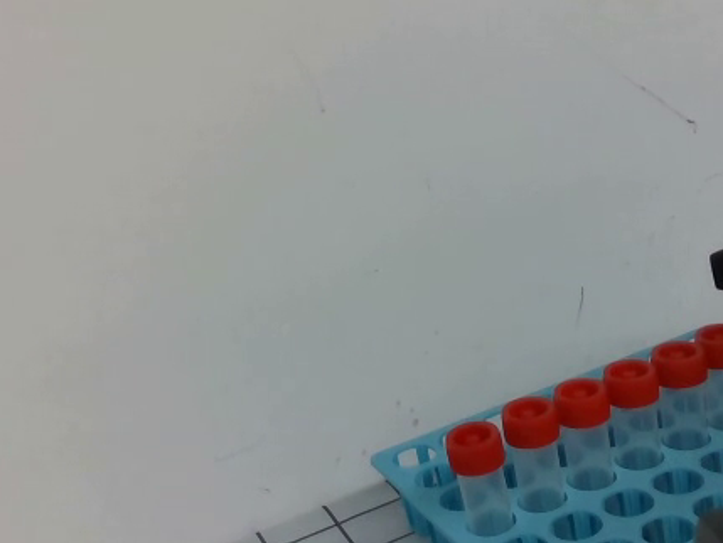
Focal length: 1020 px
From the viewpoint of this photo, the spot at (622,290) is 77.1 cm away.
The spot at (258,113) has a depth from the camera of 62.5 cm.
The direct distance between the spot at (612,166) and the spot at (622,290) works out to 9.7 cm.
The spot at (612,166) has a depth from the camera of 74.2 cm.
